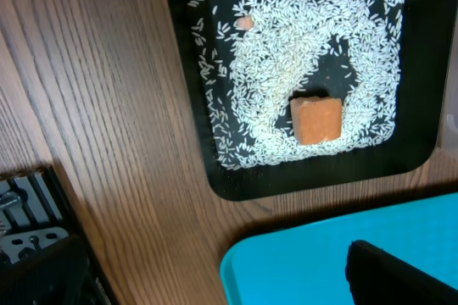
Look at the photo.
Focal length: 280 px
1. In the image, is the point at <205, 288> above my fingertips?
no
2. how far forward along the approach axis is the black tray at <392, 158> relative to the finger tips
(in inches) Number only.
6.4
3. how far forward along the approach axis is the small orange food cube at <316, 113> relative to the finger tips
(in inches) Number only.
5.6
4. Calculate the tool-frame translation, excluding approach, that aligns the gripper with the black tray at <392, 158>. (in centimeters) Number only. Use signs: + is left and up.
(-16.8, -4.7)
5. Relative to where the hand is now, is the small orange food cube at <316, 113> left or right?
right
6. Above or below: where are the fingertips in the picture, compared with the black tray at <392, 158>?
below
